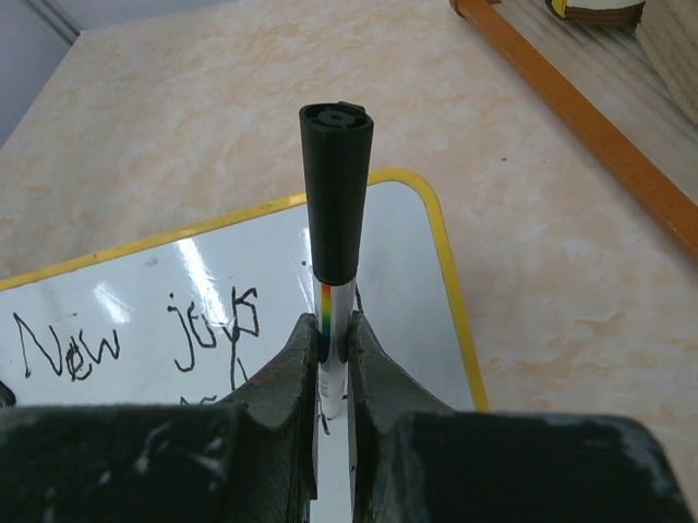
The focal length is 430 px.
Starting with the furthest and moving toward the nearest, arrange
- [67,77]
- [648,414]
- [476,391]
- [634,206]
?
[67,77]
[634,206]
[648,414]
[476,391]

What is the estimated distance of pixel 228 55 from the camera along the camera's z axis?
544mm

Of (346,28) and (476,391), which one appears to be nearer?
(476,391)

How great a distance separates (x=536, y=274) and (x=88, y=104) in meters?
0.650

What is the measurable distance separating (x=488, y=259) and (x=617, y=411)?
0.398 ft

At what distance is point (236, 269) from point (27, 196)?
528mm

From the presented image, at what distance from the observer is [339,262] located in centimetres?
9.9

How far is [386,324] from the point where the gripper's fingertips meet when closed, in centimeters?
4.8

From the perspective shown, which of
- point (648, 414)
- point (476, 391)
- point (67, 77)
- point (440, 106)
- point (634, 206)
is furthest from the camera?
point (67, 77)

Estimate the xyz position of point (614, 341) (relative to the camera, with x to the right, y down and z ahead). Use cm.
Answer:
(16.1, 4.6, 25.6)

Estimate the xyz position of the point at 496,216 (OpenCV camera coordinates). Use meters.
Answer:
(0.110, -0.037, 0.318)

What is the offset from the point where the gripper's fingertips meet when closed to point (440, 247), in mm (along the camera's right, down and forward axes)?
(42, -27, 31)

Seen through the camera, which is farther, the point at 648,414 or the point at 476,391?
the point at 648,414

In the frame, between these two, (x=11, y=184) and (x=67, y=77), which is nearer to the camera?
(x=11, y=184)

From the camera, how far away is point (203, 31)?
593 mm

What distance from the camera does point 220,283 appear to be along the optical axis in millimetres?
207

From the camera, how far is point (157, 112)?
1.779ft

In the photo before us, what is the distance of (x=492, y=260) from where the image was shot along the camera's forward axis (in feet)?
0.999

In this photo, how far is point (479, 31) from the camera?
1.338ft

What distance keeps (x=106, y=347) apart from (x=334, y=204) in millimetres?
206

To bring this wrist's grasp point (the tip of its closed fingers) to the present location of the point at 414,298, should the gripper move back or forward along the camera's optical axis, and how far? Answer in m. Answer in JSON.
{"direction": "forward", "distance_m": 0.037}

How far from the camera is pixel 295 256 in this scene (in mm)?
196

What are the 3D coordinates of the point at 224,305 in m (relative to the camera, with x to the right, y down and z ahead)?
(-0.061, 0.020, 0.209)

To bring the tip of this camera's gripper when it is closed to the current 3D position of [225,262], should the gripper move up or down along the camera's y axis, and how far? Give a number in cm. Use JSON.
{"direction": "up", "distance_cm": 2.2}

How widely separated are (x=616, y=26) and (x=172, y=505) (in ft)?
1.416

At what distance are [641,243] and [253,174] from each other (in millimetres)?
334

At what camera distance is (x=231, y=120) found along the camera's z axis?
0.481 metres
